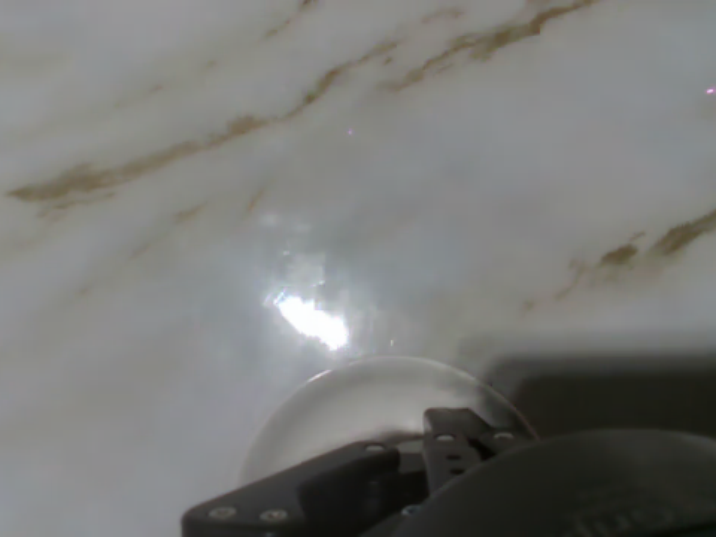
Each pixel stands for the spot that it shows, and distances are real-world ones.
Tell me how far it is between the spot at 3,334 and the spot at 160,257. -> 6.3cm
What depth would a depth sensor at the camera report for the spot at 683,252? -> 22.9cm
Compute the depth of the spot at 472,121 in camera coordinates. -> 23.9cm
If I'm looking through this camera, how far away is the spot at 495,69? -> 24.1cm
For this image, determine the depth of the spot at 160,257. -> 23.9cm
How far away does the spot at 155,461 sit from the point where this was shot? -> 23.0cm
